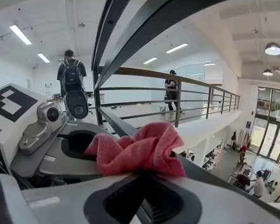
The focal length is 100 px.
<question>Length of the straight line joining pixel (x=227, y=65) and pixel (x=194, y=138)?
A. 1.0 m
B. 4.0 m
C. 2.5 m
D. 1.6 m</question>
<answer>B. 4.0 m</answer>
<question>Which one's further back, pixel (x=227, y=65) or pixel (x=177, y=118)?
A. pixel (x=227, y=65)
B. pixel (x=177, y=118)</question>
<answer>A. pixel (x=227, y=65)</answer>
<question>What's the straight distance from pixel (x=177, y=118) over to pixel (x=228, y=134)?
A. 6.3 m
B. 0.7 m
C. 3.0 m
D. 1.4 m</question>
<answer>A. 6.3 m</answer>
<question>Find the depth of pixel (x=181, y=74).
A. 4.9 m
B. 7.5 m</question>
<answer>A. 4.9 m</answer>
